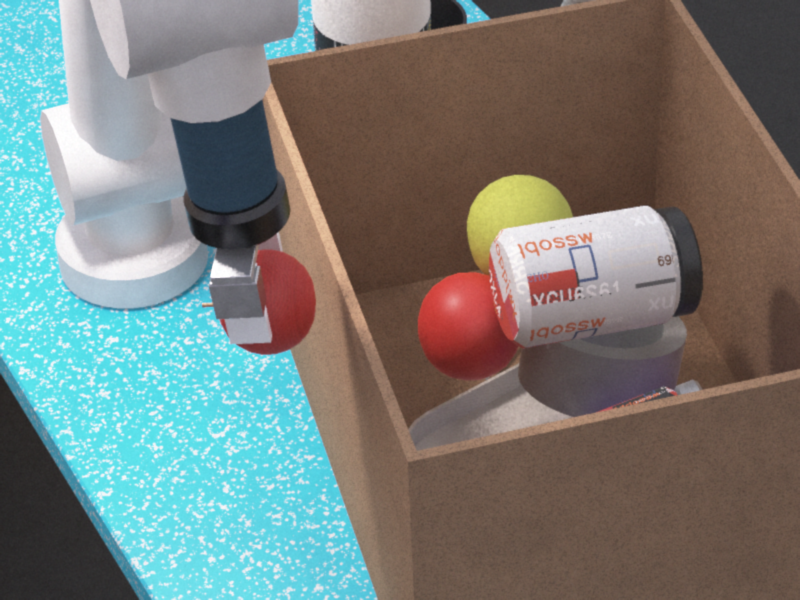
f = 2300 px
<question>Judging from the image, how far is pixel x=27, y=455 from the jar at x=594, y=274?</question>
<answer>1.61 m</answer>
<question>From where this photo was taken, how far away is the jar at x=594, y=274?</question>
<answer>1.41 m</answer>
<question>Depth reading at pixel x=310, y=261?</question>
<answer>1.47 m</answer>
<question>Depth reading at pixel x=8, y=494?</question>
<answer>2.85 m</answer>
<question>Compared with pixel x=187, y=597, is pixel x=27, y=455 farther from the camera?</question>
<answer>Yes</answer>
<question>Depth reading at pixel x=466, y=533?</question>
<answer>1.31 m</answer>
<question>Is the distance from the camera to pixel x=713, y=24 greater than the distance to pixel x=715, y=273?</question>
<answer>Yes</answer>
